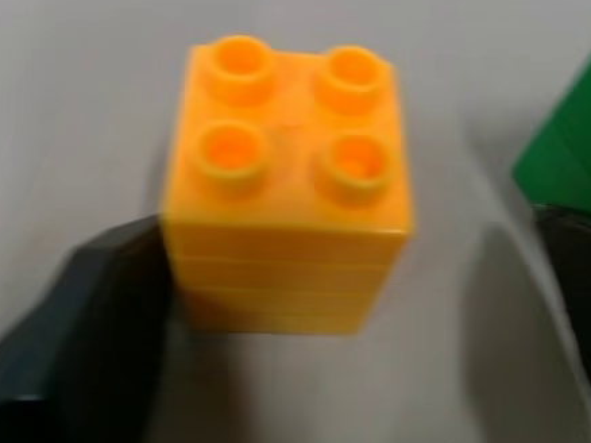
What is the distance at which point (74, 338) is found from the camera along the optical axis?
6.3 cm

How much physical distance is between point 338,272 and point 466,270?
0.042 meters

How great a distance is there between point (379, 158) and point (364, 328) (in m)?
0.040

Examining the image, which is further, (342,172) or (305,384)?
(305,384)

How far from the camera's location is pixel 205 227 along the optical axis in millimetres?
67

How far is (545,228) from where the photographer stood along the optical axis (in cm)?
9.4

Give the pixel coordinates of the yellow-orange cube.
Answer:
(289, 193)

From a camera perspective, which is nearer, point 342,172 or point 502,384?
point 342,172

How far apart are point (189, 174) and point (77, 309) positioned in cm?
2.1

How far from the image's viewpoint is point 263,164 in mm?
67

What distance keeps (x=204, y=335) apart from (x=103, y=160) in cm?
4.6

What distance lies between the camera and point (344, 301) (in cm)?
8.3

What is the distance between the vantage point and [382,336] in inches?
3.88

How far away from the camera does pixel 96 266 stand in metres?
0.073

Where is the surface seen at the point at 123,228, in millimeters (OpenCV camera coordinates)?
(-28, 1, 86)

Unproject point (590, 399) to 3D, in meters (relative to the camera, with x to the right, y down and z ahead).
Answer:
(0.054, 0.032, 0.095)

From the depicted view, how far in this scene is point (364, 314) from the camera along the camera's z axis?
8.8 centimetres
